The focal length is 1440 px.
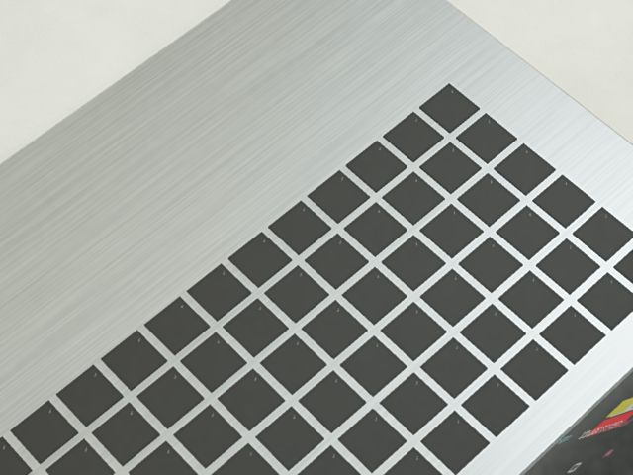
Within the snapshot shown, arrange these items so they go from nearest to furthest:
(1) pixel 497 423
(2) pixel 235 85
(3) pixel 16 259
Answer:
(1) pixel 497 423 → (3) pixel 16 259 → (2) pixel 235 85

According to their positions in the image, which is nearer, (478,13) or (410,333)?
(410,333)

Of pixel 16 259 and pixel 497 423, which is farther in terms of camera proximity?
pixel 16 259

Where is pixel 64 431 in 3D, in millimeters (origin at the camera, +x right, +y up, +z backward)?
(-82, -64, -472)

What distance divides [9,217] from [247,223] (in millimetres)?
86

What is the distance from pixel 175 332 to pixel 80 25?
0.154 metres

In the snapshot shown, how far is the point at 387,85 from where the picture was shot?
0.545 m

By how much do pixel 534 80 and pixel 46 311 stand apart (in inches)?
7.89

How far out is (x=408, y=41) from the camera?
556 mm

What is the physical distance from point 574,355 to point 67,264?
0.178 meters

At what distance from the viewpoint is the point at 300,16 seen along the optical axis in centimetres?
56.3

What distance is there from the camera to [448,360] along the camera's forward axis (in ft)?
1.587

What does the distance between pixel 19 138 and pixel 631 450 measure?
27.9 cm

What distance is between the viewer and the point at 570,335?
488mm

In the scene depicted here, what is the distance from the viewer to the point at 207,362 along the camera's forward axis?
485 millimetres

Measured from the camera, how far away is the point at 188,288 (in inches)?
19.71

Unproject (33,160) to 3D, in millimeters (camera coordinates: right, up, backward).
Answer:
(-104, 28, -530)

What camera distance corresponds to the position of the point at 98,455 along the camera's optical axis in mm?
468

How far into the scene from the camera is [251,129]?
1.757ft

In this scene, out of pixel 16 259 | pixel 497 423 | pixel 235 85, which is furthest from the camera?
pixel 235 85

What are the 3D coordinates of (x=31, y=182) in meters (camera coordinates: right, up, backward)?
(-0.104, 0.020, -0.525)

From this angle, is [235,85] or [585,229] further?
[235,85]

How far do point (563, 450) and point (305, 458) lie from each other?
8.4 centimetres
